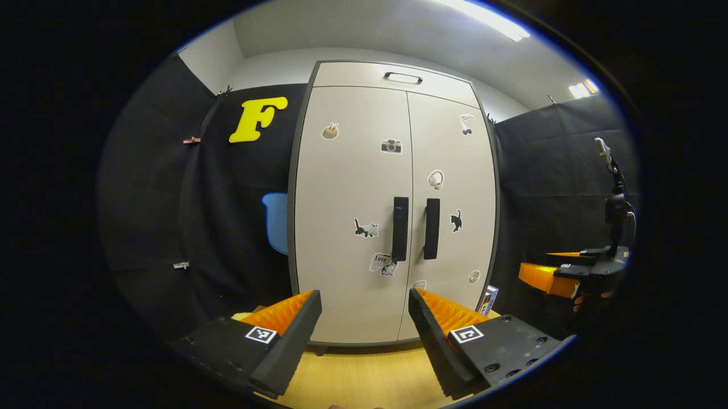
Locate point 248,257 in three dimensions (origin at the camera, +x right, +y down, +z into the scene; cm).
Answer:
(-52.6, 26.2, 70.0)

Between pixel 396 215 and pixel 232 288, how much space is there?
0.94 m

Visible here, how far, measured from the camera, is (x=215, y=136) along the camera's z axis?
64.9 cm

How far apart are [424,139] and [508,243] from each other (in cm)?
75.4

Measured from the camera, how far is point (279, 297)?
2.375 ft

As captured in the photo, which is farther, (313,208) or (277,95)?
(277,95)

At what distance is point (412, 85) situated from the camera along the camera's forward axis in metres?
0.40

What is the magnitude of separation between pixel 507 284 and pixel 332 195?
954 mm

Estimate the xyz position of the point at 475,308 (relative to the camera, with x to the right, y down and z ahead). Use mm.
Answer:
(349, 352, 396)

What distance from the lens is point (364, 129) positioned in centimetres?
38.1

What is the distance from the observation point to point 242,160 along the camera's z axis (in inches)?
27.22

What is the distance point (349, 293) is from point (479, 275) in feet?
1.16

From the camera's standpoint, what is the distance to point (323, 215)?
0.37 metres

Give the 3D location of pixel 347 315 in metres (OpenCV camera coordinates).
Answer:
(-0.036, 0.305, 0.378)

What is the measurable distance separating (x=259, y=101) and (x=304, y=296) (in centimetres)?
105.7

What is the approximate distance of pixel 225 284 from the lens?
26.21 inches

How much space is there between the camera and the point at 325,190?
1.216 ft

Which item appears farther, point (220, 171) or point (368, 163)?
point (220, 171)

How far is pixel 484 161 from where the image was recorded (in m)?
0.40

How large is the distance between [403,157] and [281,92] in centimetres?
86.3

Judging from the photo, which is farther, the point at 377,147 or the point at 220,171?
the point at 220,171
